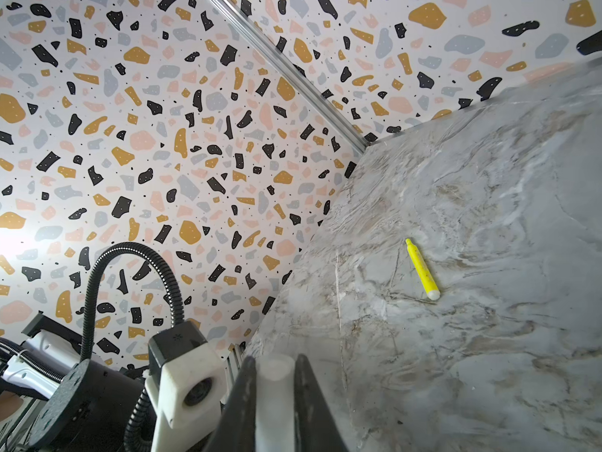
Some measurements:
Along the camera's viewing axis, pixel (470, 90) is 555 millimetres out.
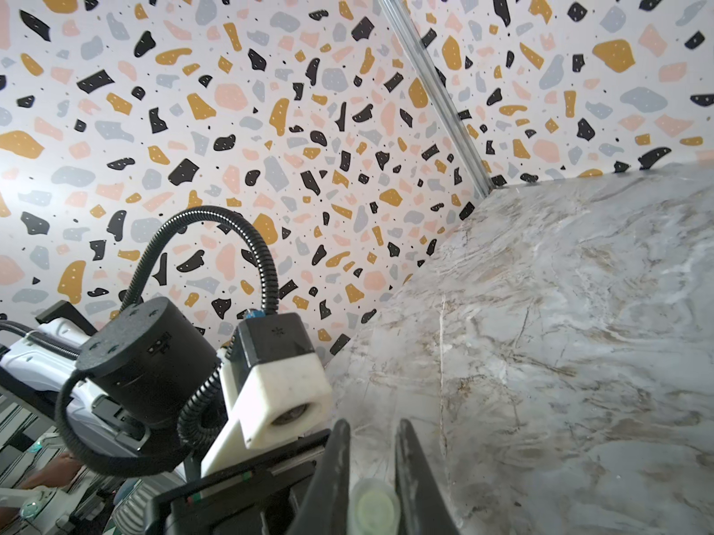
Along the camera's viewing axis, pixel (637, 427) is 263 millimetres out.
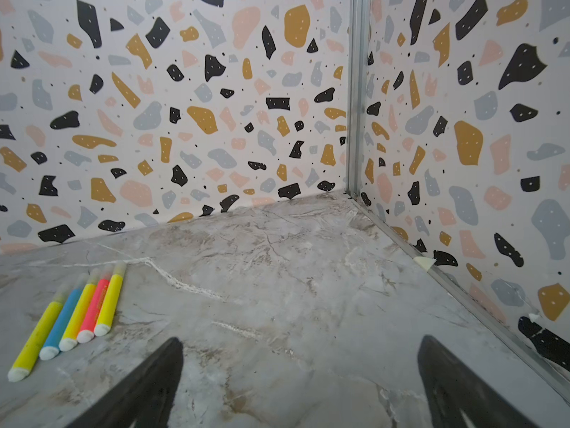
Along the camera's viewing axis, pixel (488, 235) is 305 millimetres out.
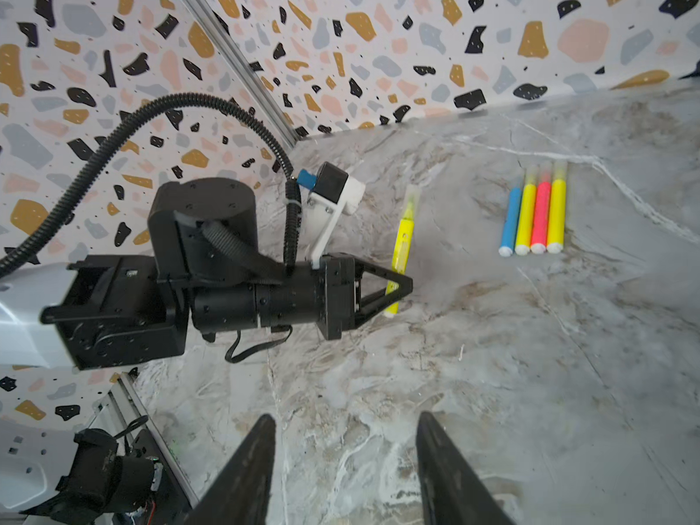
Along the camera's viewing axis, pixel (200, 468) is 431 millimetres out.
